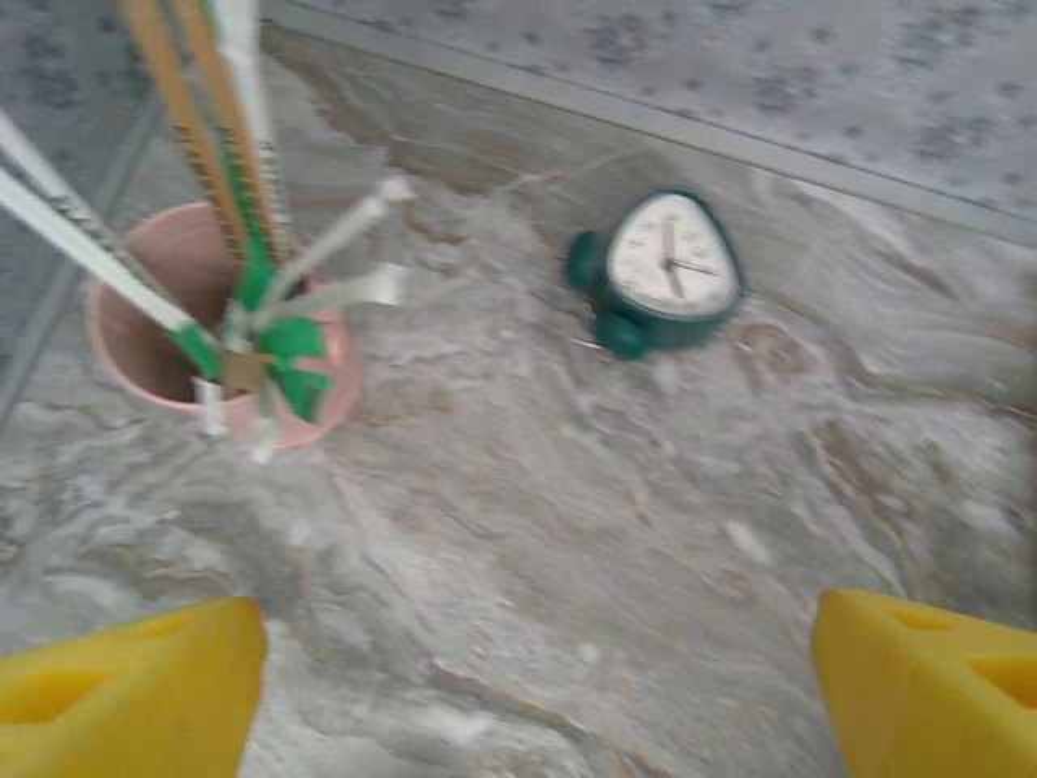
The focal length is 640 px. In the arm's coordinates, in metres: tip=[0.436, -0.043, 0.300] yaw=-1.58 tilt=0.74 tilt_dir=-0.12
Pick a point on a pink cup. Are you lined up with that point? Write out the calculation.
Pink cup: pixel (154, 347)
Spot straight below the gripper: (487, 593)
Error right in the picture ≈ -0.164 m
Error up in the picture ≈ 0.112 m
Picture right, in the arm's axes = (cos(yaw), sin(yaw)) = (cos(-1.58), sin(-1.58)) = (-0.009, -1.000)
Picture up, in the arm's axes = (-sin(yaw), cos(yaw)) = (1.000, -0.009)
Move = error right * picture right + error up * picture up = -0.164 * (-0.009, -1.000) + 0.112 * (1.000, -0.009) = (0.113, 0.163) m
Target = tip + move = (0.436, -0.043) + (0.113, 0.163) = (0.549, 0.120) m
Length of the move = sqrt(0.113^2 + 0.163^2) = 0.198 m
Lined up (within 0.02 m)? 0.198 >= 0.02, so no
